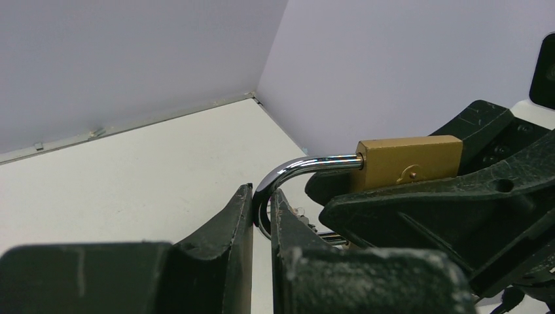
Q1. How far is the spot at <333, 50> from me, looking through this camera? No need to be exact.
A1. 0.76 meters

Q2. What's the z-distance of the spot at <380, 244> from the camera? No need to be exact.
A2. 0.13 meters

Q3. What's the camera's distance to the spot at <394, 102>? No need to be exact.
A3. 0.69 meters

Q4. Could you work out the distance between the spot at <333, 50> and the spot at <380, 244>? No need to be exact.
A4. 0.72 meters

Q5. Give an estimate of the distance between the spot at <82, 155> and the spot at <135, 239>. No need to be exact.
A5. 0.25 meters

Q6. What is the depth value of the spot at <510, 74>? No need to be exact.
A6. 0.53 meters

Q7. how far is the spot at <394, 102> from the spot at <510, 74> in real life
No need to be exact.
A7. 0.22 meters

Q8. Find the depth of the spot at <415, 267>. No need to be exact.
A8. 0.03 meters

